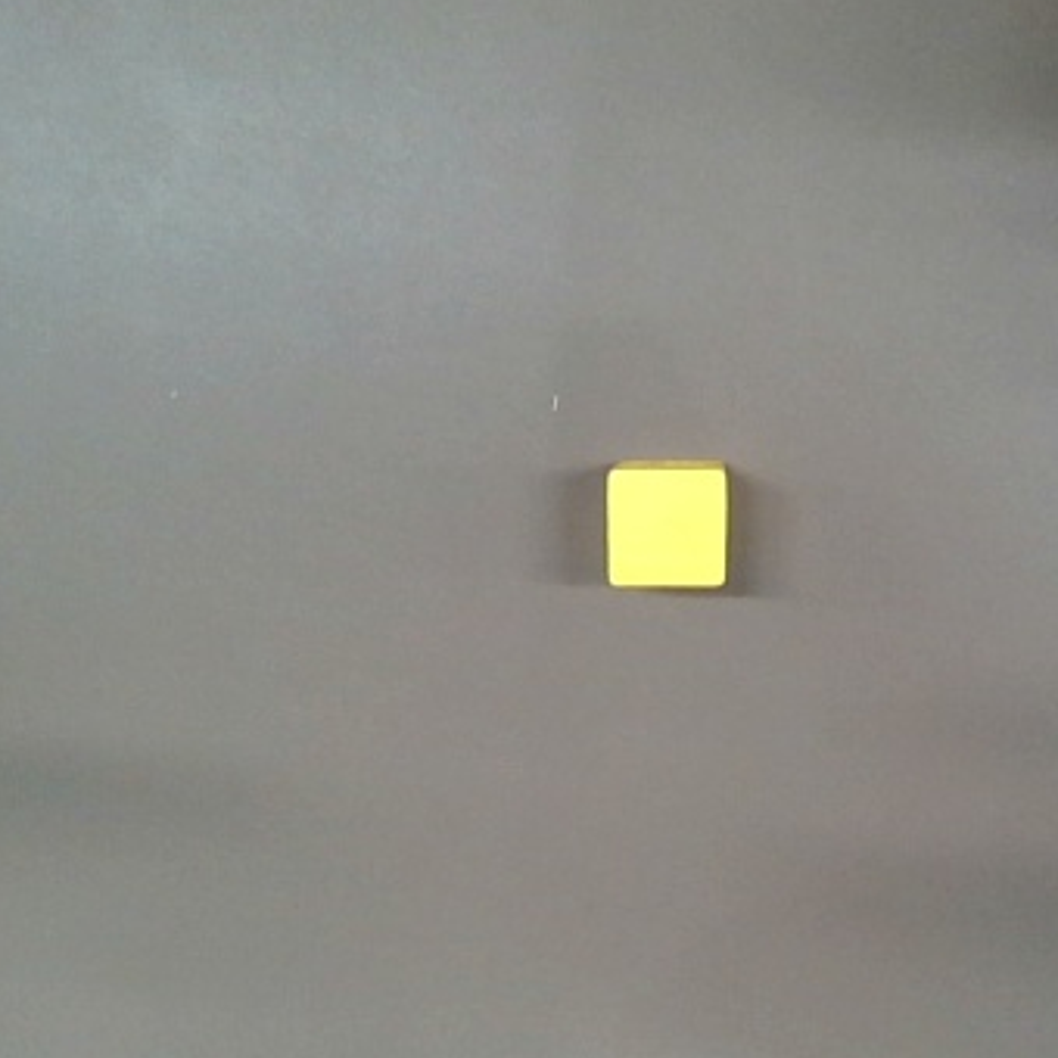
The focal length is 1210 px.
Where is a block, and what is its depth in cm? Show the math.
Pixel: (667, 505)
Edges: (667, 462), (667, 586)
Apparent span = 586 - 462 = 124 px
True span ≈ 5.1 cm
Distance from the camera = focal length · true span / apparent span = 1210 · 5.1 / 124 = 49.8 cm
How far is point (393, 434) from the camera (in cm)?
54.6
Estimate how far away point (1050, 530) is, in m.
0.55
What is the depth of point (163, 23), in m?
0.51
